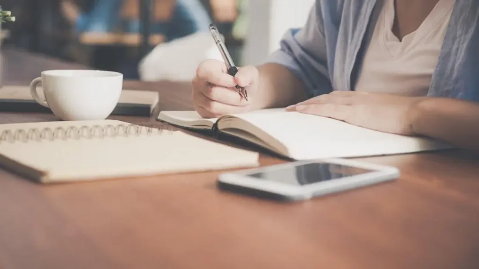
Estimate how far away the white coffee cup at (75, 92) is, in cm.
76.0
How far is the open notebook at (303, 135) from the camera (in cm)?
65.5
